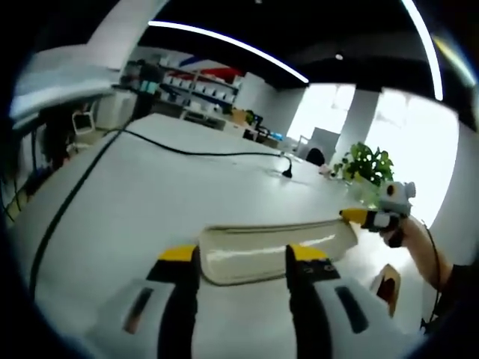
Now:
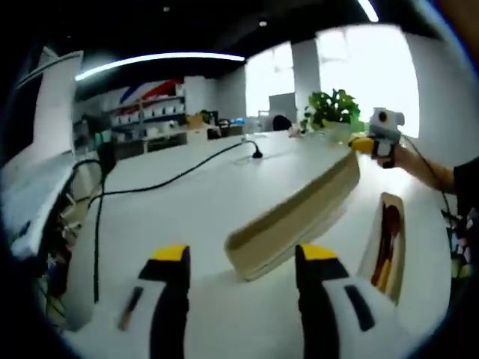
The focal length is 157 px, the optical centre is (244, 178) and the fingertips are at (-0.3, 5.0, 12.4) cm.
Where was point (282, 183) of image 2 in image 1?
[293, 211]
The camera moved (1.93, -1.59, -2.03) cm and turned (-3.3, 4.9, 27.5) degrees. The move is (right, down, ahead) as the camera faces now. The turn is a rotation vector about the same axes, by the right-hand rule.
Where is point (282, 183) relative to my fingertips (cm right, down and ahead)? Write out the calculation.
In image 1: (293, 211)
Lens distortion: small
Without the rotation = (293, 211) rotated by (3.3, -4.9, -27.5) degrees = (286, 179)
Parallax in x = 286 - 282 = 4 px, too small to triangulate
Depth by eye ≈ 32.9 cm
Right of the camera ≈ 8.2 cm
Down from the camera ≈ 1.1 cm
Offset = (right, down, depth) - fingertips = (8.2, 1.1, 32.9) - (-0.3, 5.0, 12.4) = (8.5, -3.9, 20.5) cm
Between the fingers? no
